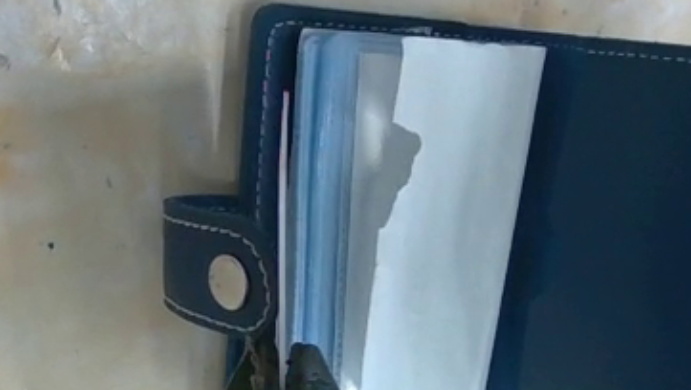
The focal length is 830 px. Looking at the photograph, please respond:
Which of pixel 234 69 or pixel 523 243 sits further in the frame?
pixel 523 243

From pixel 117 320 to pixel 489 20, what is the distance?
0.374ft

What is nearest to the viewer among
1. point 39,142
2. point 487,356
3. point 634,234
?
point 39,142

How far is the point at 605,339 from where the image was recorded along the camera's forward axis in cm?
18.2

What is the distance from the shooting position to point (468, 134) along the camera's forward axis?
0.564 feet

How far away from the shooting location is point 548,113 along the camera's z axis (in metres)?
0.184

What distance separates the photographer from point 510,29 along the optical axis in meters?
0.193

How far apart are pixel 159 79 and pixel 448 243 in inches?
2.70

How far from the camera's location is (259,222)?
0.486 ft

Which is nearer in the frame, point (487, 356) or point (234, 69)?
point (234, 69)

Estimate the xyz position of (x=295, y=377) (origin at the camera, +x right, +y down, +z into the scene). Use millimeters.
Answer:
(-8, 27, 122)

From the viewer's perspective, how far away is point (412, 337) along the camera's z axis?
176 millimetres

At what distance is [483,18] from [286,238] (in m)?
0.084

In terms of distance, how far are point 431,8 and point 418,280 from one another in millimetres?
65

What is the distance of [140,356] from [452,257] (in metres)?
0.071

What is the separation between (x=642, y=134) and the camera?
17.2 centimetres

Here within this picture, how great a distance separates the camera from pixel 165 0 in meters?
0.160

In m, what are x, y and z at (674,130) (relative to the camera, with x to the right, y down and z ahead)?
(0.064, -0.012, 0.168)

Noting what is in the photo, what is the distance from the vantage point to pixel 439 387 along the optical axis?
18.8 centimetres

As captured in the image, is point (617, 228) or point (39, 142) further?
point (617, 228)

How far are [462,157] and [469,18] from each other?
4.8cm

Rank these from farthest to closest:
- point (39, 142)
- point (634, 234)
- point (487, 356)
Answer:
point (487, 356) → point (634, 234) → point (39, 142)

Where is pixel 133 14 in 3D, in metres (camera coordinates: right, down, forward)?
(-0.040, -0.034, 0.157)
